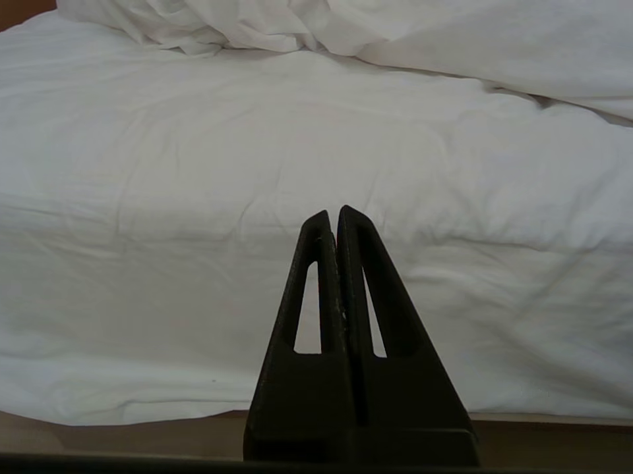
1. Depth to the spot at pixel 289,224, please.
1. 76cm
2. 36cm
2
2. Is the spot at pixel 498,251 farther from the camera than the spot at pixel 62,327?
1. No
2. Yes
1
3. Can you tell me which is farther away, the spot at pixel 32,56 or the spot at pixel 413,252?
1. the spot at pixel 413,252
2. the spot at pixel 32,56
2
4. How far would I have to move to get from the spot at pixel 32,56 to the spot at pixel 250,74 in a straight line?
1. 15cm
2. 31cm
2
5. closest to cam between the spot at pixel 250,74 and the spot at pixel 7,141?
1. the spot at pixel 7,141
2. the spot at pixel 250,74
1
